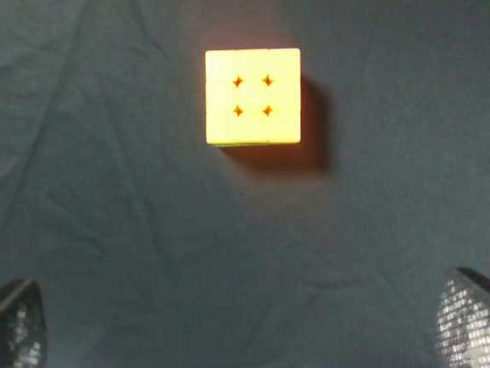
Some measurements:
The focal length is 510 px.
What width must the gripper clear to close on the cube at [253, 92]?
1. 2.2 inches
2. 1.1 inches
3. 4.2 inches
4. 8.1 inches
1. 2.2 inches
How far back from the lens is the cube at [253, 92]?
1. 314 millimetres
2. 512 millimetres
1. 314 millimetres
